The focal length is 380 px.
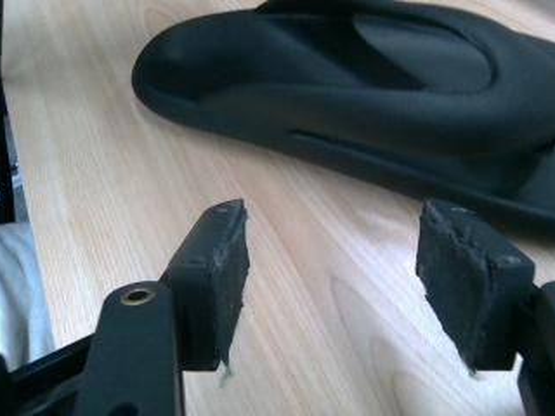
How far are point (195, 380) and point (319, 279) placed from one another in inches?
2.70

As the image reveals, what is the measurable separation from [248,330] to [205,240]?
0.100m

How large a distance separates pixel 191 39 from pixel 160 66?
25mm

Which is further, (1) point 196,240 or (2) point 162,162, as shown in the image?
(2) point 162,162

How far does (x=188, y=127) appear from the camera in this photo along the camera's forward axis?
23.8cm

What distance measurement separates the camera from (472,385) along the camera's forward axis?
0.137 meters

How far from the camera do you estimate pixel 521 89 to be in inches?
5.16

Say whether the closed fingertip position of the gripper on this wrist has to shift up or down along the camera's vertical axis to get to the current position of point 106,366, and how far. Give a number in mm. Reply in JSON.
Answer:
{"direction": "down", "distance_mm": 16}

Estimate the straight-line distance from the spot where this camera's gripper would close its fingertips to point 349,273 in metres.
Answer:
0.064

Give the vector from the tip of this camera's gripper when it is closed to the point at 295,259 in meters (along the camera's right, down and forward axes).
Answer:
(-0.008, 0.018, 0.067)

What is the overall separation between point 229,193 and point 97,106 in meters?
0.131

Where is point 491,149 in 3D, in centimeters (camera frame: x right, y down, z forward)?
(8.0, -2.2, 13.6)

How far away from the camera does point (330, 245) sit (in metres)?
0.178

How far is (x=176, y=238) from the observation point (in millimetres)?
200

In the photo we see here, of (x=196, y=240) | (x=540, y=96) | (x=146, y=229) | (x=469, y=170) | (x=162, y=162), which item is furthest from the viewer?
(x=162, y=162)

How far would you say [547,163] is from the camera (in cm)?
15.4

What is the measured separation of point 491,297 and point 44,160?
271mm

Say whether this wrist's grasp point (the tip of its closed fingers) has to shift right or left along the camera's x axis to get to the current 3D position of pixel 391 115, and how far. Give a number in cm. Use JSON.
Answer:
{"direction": "right", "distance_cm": 2.8}

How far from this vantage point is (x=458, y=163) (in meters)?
0.163

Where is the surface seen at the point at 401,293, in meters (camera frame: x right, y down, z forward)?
(0.054, 0.037, 0.159)

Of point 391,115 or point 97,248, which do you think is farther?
point 97,248

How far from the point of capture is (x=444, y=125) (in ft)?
0.446

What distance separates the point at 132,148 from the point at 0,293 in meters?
0.104

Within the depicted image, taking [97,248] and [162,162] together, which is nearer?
[97,248]

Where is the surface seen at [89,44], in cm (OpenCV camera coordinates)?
(-14.9, -13.1, 30.9)

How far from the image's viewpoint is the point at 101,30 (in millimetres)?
316

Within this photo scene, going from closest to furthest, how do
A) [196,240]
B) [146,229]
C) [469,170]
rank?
[196,240], [469,170], [146,229]
